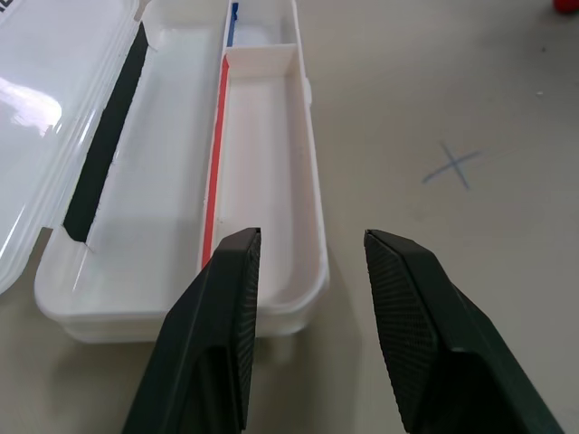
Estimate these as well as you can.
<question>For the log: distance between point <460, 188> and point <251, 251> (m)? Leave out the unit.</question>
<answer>0.100</answer>
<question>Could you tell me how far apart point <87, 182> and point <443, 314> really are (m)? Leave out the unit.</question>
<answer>0.130</answer>
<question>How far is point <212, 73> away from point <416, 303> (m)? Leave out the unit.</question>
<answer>0.164</answer>
